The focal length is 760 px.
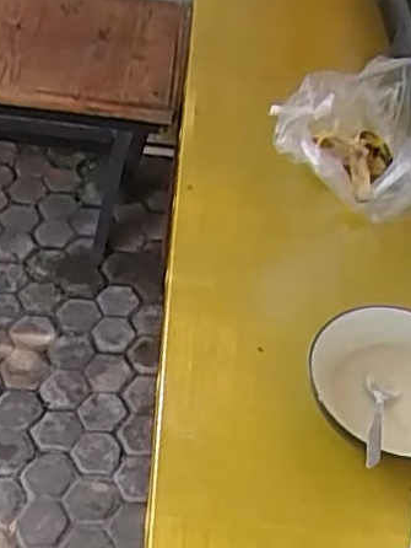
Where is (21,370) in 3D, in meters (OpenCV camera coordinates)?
(-0.403, 0.214, 1.701)

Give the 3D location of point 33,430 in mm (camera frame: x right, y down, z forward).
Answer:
(-354, 324, 1584)

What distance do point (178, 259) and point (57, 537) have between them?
82.2 centimetres

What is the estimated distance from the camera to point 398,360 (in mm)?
760

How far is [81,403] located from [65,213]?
594mm

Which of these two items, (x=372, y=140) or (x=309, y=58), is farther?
(x=309, y=58)

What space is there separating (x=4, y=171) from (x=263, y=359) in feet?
4.89

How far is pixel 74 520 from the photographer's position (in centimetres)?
146.5

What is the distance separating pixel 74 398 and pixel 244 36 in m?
0.85

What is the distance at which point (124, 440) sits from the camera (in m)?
1.58

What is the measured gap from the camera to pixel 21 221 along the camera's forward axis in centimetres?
200.6

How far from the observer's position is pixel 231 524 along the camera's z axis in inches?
25.43

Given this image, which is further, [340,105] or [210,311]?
[340,105]

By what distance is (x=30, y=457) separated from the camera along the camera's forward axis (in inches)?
60.79

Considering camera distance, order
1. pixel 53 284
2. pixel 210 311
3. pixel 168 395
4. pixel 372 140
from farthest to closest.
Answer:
pixel 53 284, pixel 372 140, pixel 210 311, pixel 168 395

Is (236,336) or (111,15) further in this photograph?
(111,15)

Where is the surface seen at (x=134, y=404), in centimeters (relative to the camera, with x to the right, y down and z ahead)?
(-15.5, 28.6, 165.9)

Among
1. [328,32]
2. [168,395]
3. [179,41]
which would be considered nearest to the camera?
[168,395]

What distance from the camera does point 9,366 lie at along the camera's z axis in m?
1.71

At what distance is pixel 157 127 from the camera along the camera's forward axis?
1.57 meters

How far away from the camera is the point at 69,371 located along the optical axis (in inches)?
66.87

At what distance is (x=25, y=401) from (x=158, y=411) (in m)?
0.97

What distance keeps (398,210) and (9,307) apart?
1112mm
